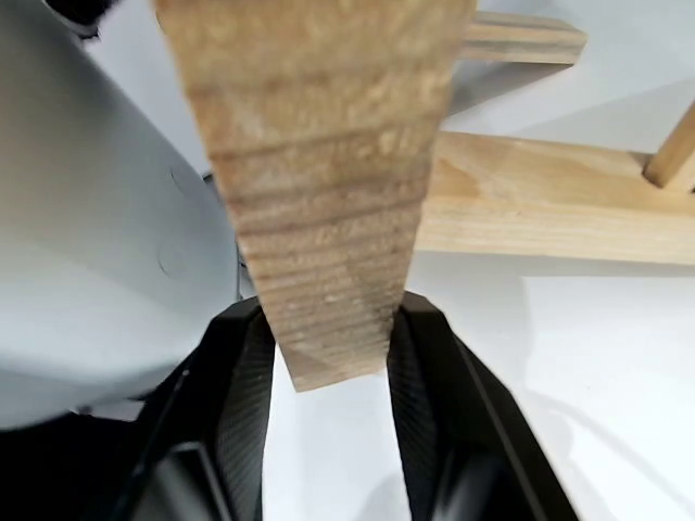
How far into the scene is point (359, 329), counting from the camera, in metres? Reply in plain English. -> About 0.082 meters.
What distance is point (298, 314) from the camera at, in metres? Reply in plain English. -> 0.074 meters, roughly.
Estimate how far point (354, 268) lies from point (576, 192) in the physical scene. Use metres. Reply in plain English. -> Approximately 0.095 meters.
